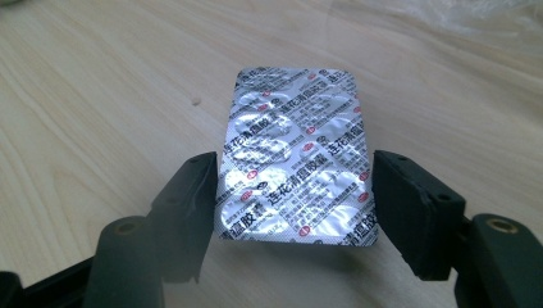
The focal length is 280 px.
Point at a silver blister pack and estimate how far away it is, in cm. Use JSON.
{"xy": [295, 196], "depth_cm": 8.8}
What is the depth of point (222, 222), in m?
0.085
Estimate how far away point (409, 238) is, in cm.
7.4
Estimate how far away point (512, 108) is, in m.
0.145
